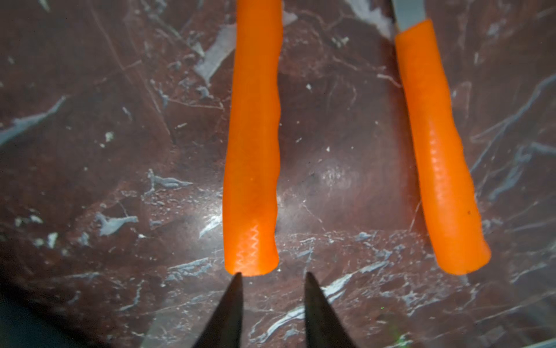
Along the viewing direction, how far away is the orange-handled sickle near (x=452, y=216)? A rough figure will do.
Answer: ~11 centimeters
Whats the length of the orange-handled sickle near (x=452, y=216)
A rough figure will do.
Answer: ~14 centimeters
